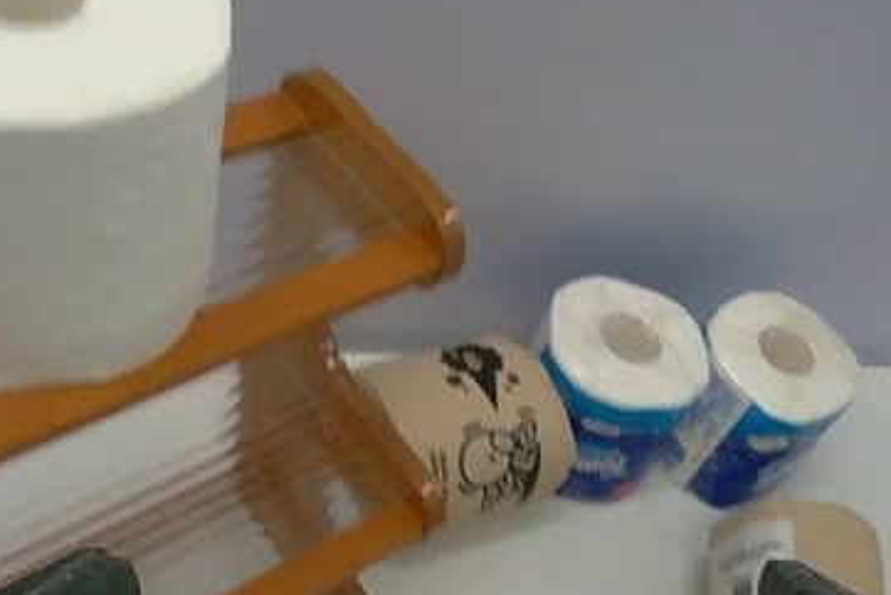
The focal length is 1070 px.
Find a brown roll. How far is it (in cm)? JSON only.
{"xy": [470, 398], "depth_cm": 61.7}
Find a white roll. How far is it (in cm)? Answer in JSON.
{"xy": [6, 16], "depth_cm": 28.3}
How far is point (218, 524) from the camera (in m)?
0.635
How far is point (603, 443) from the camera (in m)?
0.662
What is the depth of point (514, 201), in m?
0.667
